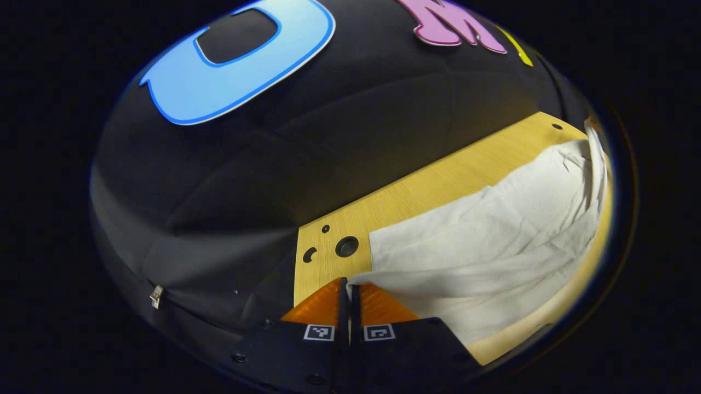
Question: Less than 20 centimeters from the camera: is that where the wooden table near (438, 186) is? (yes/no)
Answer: no

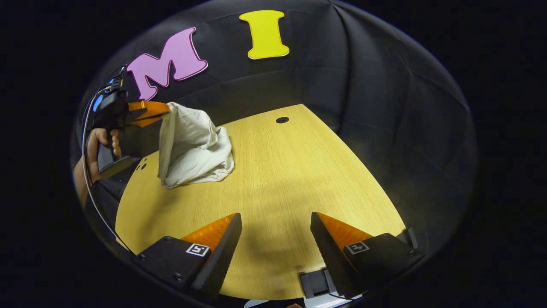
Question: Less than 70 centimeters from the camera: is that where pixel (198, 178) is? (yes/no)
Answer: yes

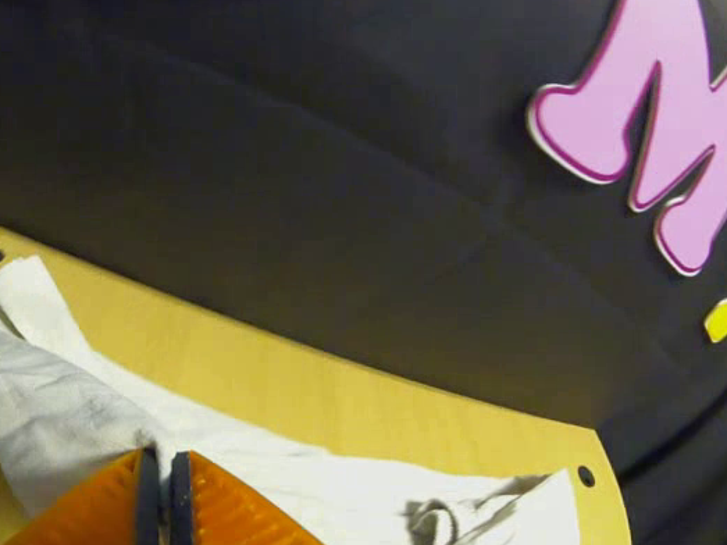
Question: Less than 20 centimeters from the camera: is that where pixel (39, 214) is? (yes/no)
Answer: no

